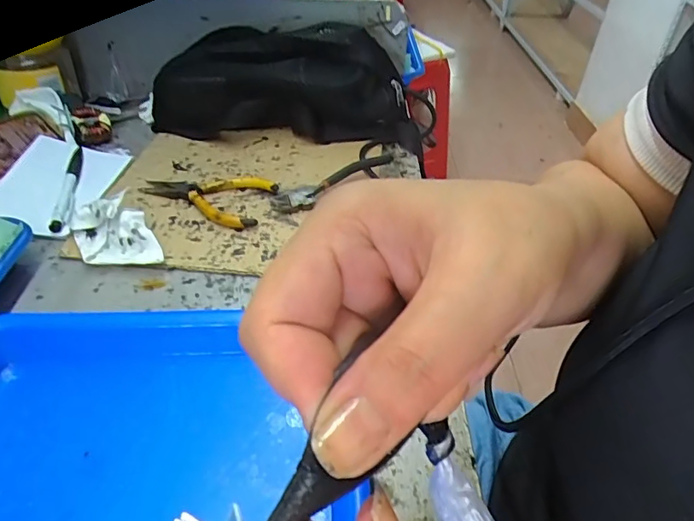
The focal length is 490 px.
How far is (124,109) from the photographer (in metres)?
0.631

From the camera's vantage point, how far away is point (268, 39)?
52.0cm

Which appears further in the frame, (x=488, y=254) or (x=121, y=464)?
(x=121, y=464)

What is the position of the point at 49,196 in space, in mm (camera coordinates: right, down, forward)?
(-272, -59, 452)

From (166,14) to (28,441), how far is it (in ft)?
1.665

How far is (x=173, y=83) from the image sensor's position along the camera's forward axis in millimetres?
543

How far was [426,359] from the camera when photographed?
0.377 ft

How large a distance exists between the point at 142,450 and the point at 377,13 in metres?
0.471

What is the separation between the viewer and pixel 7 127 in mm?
531

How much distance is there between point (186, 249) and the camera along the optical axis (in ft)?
1.356

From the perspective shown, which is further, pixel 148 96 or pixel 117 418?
pixel 148 96

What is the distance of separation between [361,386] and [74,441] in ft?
0.817

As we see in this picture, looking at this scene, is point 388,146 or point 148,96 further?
point 148,96

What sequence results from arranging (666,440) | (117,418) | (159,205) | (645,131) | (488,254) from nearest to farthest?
(488,254)
(666,440)
(645,131)
(117,418)
(159,205)

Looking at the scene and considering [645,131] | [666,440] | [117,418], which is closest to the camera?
[666,440]

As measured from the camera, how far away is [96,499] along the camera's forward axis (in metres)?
0.264

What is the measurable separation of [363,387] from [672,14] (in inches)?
74.17

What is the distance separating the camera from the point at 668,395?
0.184 m

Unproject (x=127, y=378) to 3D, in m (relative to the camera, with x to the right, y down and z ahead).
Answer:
(-0.138, 0.075, 0.312)

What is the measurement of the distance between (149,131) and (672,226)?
541mm

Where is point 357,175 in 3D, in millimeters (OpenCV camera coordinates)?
(10, -84, 487)

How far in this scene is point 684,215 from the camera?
20.0 cm

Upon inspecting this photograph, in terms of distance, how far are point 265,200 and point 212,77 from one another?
0.189 m
